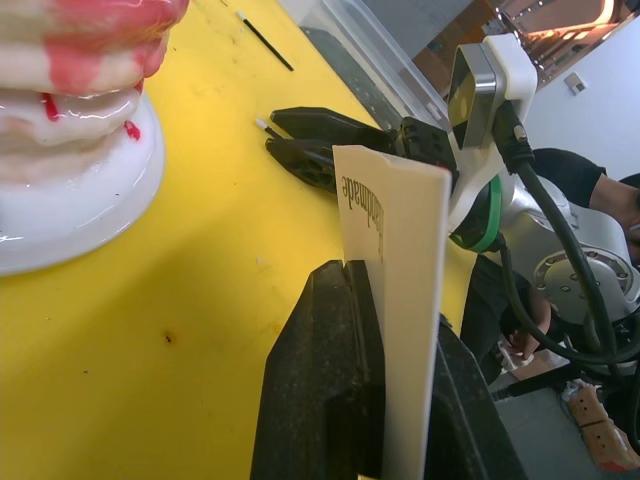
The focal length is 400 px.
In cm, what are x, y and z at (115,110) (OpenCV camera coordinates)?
(-5.3, -3.4, 10.3)

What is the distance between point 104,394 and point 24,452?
0.74 inches

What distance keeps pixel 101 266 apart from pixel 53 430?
0.148 ft

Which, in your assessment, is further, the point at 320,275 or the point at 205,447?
the point at 205,447

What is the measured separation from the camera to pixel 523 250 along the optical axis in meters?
0.26

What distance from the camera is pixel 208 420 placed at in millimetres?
111

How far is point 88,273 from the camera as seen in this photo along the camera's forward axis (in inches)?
4.41

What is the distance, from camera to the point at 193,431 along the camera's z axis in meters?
0.11

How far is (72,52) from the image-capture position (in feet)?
0.26

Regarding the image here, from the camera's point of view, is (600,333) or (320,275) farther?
(600,333)

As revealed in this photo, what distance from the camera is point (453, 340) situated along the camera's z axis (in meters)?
0.07

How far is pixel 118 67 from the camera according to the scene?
0.09 meters

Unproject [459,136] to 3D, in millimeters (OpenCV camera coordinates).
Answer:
(71, -52, 198)

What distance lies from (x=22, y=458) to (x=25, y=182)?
0.06 meters

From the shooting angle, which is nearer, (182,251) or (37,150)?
(37,150)

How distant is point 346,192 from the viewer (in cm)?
10.5

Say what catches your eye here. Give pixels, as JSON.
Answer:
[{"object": "matchbox", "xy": [400, 260]}]

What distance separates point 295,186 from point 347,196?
0.362 feet
